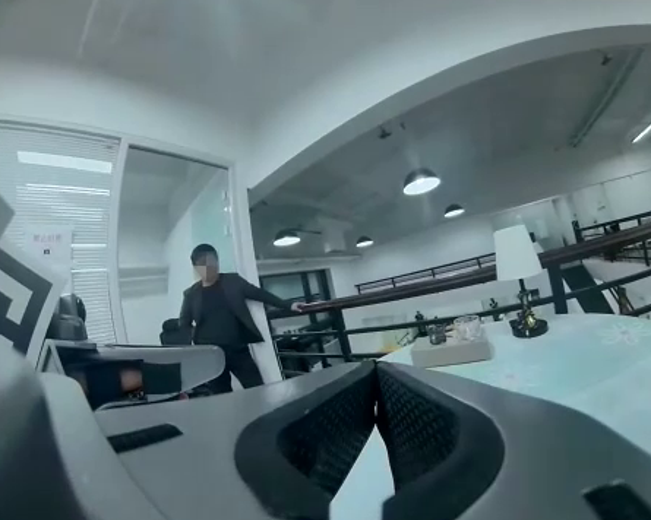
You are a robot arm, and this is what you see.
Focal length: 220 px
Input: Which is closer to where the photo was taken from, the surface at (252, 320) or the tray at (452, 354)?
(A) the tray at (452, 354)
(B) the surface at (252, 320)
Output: (A) the tray at (452, 354)
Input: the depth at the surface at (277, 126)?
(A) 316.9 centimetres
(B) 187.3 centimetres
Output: (B) 187.3 centimetres
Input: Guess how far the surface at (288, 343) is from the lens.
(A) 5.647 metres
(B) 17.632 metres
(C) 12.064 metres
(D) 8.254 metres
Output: (A) 5.647 metres
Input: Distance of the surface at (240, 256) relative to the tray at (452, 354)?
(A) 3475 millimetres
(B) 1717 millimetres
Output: (B) 1717 millimetres
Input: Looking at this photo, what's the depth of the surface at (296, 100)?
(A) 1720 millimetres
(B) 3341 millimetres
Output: (A) 1720 millimetres
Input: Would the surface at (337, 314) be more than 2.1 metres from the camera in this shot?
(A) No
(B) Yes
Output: (A) No
